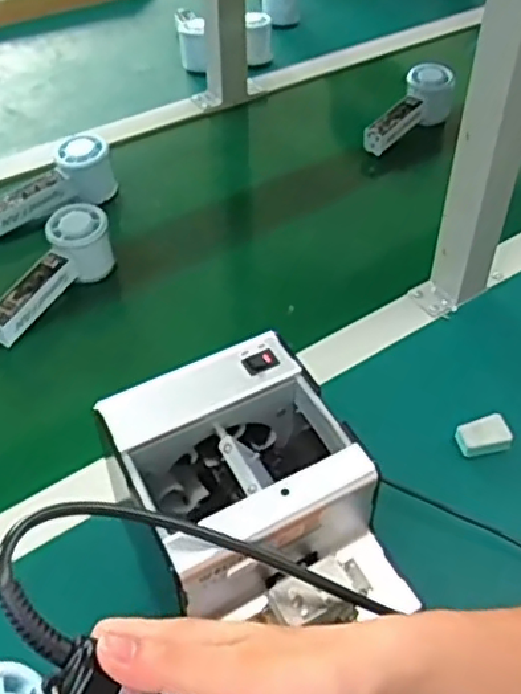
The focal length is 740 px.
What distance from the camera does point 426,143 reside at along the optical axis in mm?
922

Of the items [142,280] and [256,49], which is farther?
[256,49]

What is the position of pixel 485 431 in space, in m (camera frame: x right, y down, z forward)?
(0.179, 0.066, 0.591)

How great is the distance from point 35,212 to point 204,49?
336 millimetres

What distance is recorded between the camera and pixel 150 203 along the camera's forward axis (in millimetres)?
839

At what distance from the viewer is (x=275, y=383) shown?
0.466 meters

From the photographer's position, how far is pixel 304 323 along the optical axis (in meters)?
1.014

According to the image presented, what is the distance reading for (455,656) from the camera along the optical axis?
0.373 metres

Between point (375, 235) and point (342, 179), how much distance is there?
0.097 m

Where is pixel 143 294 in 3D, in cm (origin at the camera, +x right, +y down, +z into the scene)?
(-12.2, -5.6, 78.5)

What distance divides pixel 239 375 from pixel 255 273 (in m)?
0.501

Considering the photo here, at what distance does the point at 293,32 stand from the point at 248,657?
0.996m

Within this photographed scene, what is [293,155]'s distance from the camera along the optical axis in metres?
1.048

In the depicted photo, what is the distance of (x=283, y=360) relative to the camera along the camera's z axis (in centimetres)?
47.1

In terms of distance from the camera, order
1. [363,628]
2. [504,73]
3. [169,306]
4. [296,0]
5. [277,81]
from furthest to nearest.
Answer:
[296,0], [277,81], [169,306], [504,73], [363,628]

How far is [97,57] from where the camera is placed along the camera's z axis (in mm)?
1043

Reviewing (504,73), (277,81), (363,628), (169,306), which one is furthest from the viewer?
(277,81)

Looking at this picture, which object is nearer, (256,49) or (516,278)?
(516,278)

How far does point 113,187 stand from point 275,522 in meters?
0.522

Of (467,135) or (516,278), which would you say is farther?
(516,278)

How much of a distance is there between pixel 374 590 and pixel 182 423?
14.8 centimetres

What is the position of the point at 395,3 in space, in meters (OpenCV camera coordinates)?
(0.225, -0.575, 1.182)

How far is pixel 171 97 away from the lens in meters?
1.000
